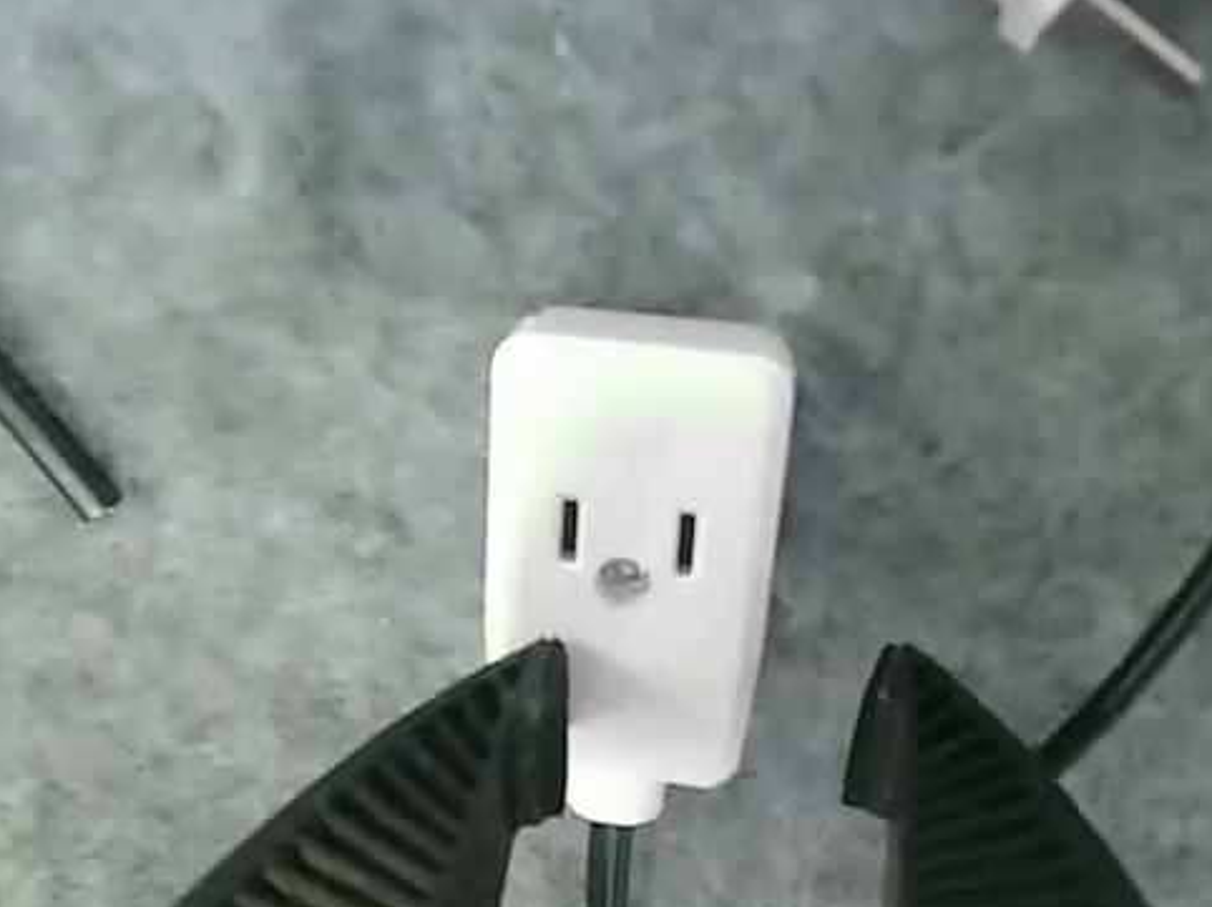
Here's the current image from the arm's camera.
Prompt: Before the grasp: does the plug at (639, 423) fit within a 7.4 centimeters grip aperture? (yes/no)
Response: Yes.

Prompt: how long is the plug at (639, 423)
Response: 5.7 centimeters.

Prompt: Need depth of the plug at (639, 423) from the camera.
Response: 11.6 centimeters.

